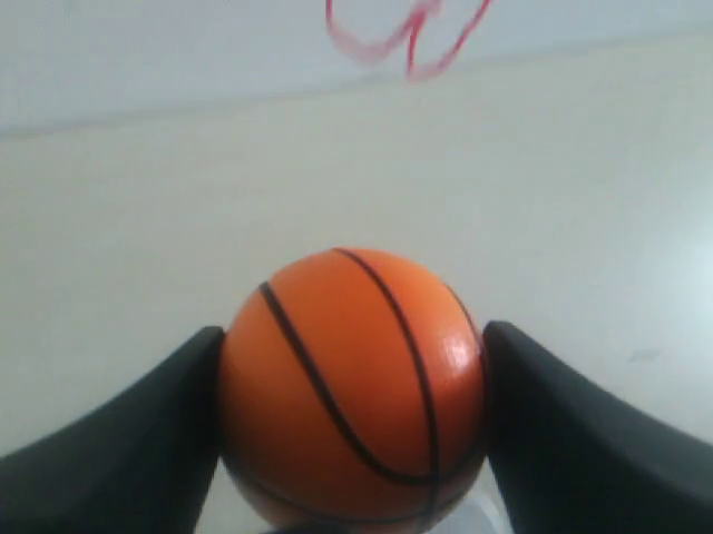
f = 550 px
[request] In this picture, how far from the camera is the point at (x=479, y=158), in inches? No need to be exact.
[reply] I'd estimate 15 in.
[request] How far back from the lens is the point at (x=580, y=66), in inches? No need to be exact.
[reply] Estimated at 18 in.
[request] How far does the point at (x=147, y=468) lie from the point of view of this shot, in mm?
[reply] The camera is 71 mm from the point at (x=147, y=468).
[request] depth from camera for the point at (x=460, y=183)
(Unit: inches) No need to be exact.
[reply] That's 15 in.
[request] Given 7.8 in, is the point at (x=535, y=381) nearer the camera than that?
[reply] yes
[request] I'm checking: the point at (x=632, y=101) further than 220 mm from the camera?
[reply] yes
